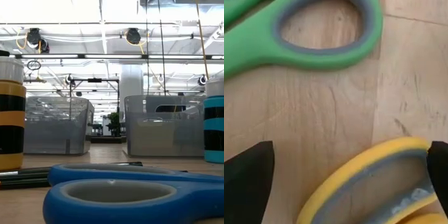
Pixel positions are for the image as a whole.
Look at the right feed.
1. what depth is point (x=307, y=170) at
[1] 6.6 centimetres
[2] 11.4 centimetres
[2]
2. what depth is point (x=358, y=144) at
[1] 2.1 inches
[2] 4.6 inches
[2]
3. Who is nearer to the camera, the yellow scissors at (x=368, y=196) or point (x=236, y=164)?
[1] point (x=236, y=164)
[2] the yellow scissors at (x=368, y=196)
[1]
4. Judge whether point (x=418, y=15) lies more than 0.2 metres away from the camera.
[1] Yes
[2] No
[2]
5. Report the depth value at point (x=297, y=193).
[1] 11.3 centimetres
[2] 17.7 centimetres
[1]
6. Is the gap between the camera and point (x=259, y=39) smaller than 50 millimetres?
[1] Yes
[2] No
[2]
